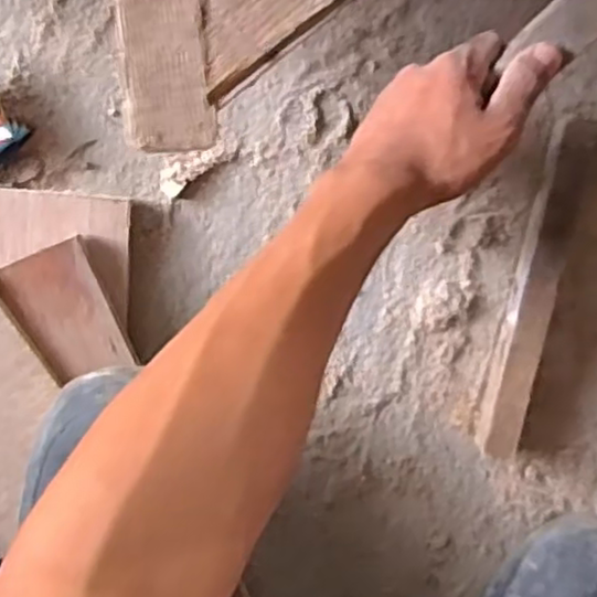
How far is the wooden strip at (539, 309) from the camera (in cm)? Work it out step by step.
Endpoints: (579, 116), (491, 459)
True size ≈ 24.6 cm
Apparent size = √((579 - 491)² + (459 - 116)²) = 354 px
Focal length ≈ 760 px
Distance = focal length × true size / apparent size = 760 × 24.6 / 354 = 52.8 cm
